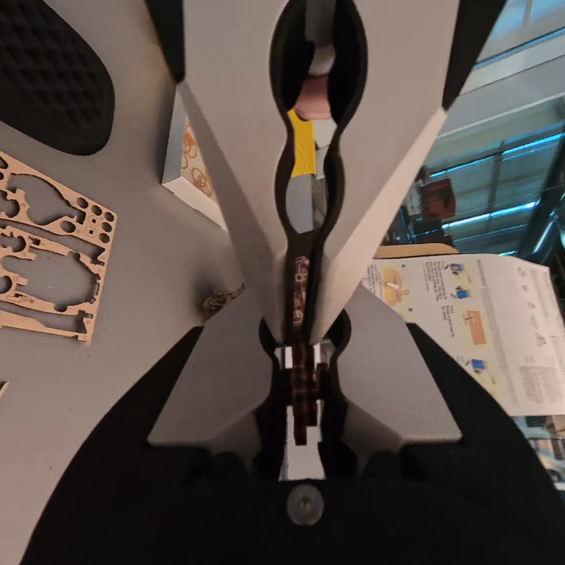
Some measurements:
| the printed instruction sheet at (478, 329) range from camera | 49.4cm |
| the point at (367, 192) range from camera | 6.8cm |
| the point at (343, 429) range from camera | 7.0cm |
